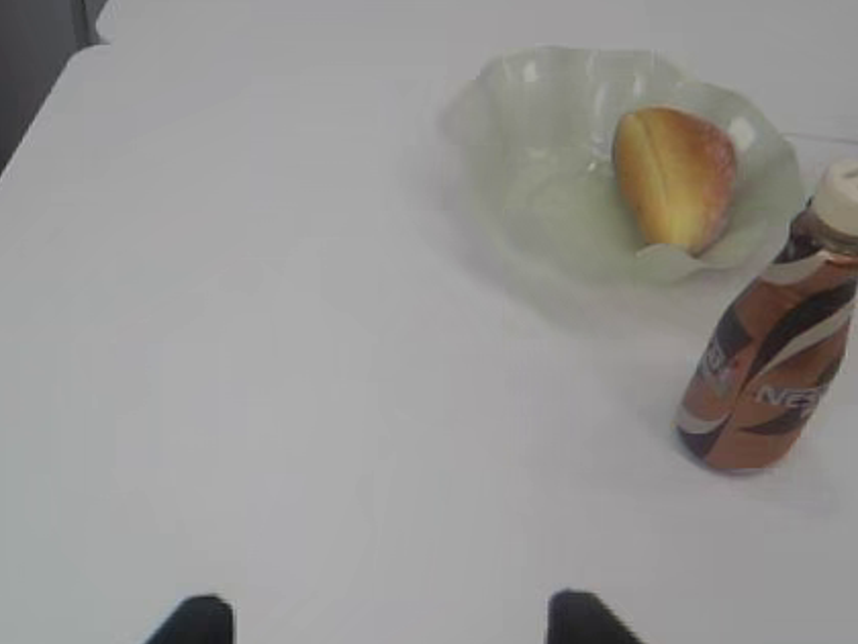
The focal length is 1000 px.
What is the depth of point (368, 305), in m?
0.57
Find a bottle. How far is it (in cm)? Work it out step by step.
Position in the image: (779, 322)
Endpoints: (746, 287), (847, 348)
Apparent size = sqrt((847 - 746)^2 + (348 - 287)^2) = 118 px
True size ≈ 5.2 cm
Distance = focal length * true size / apparent size = 1000 * 5.2 / 118 = 44.1 cm
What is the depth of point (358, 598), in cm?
44.5
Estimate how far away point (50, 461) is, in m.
0.48
